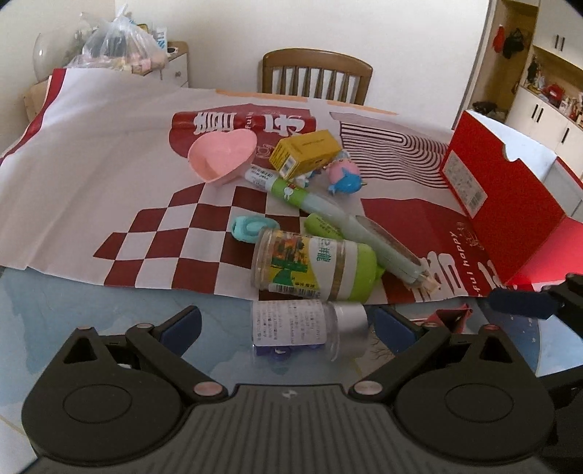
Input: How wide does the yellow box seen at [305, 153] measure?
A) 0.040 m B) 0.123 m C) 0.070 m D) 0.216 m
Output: A
